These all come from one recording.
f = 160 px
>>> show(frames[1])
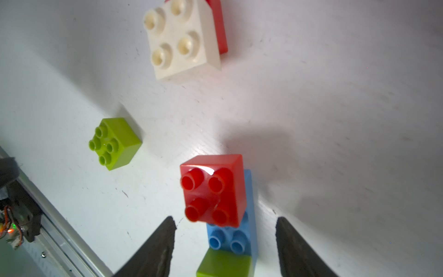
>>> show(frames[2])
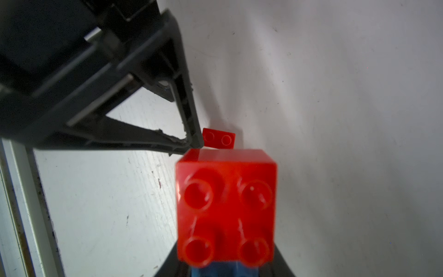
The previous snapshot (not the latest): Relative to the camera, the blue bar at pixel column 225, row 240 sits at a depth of 10.4 cm.
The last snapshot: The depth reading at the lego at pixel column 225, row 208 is 5.8 cm.
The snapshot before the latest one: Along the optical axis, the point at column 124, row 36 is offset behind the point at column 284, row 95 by 3.3 cm.
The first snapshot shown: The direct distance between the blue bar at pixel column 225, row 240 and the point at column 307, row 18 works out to 13.4 cm.
